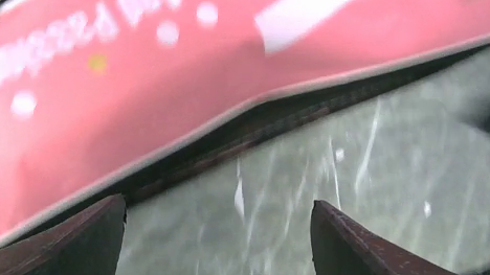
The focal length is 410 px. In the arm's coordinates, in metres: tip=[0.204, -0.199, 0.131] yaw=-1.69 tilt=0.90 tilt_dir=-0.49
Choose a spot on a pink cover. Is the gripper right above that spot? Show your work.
Pink cover: at (215, 9)
Spot straight below the gripper: (149, 175)
Error right in the picture: about 0.026 m
Error up in the picture: about 0.092 m
Picture right, in the arm's axes = (cos(yaw), sin(yaw)) = (cos(-1.69), sin(-1.69)) = (-0.119, -0.993)
Picture up, in the arm's axes = (-sin(yaw), cos(yaw)) = (0.993, -0.119)
Move = error right * picture right + error up * picture up = 0.026 * (-0.119, -0.993) + 0.092 * (0.993, -0.119) = (0.088, -0.037) m
New position = tip + move = (0.204, -0.199) + (0.088, -0.037) = (0.292, -0.236) m
Length of the move = sqrt(0.088^2 + (-0.037)^2) = 0.095 m
Lined up (within 0.02 m)? 0.095 >= 0.02, so no
